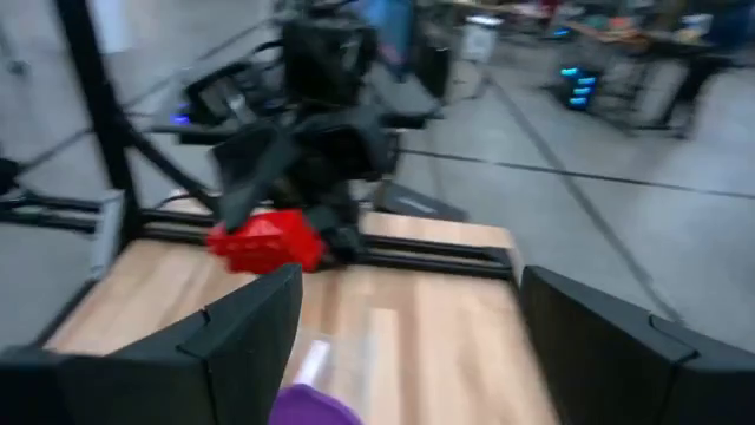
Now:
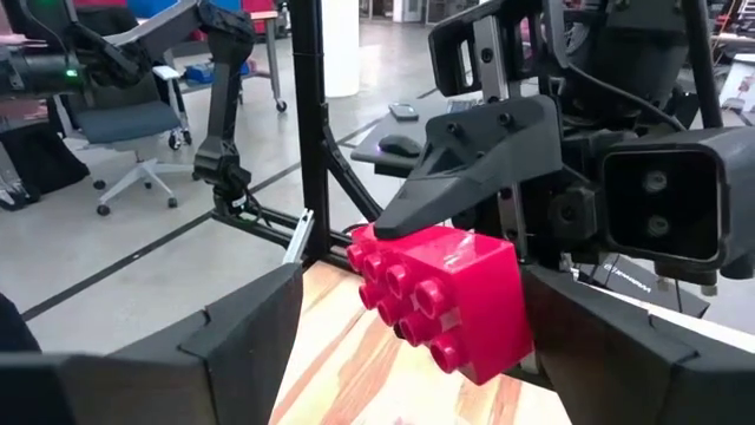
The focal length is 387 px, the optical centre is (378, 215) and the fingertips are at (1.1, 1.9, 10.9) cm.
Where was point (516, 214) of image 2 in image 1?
[288, 184]
